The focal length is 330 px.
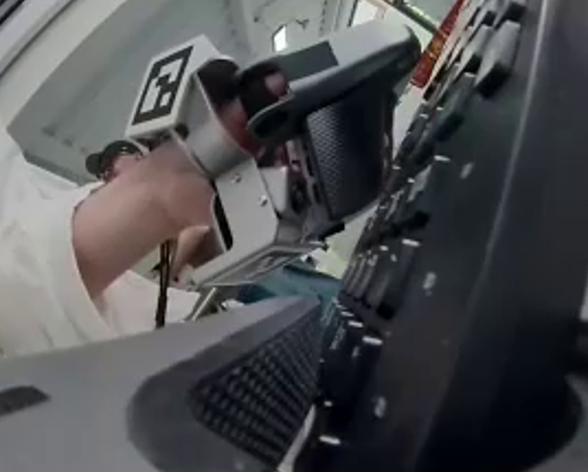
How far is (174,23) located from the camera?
248.6 cm

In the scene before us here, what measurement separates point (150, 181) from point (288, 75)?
0.420 ft

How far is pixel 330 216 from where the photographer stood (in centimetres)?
19.5

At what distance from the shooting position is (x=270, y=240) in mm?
179

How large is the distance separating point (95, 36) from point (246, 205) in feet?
7.270

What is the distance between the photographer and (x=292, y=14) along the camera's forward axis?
381.0 cm

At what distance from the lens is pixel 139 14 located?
5.936 feet

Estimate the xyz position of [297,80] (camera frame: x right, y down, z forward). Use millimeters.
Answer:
(-1, -79, 159)

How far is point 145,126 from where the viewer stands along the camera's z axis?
20.2cm

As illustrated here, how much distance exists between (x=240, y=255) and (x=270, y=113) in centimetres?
7.8

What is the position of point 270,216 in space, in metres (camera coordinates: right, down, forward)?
(-0.012, -0.010, 0.180)

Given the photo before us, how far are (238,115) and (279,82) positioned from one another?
30mm

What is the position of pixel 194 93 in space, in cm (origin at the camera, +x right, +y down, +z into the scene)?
(-6.1, -7.9, 18.3)

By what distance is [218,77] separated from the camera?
0.588 ft

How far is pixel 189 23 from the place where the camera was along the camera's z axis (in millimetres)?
2624

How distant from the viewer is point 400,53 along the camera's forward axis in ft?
0.491
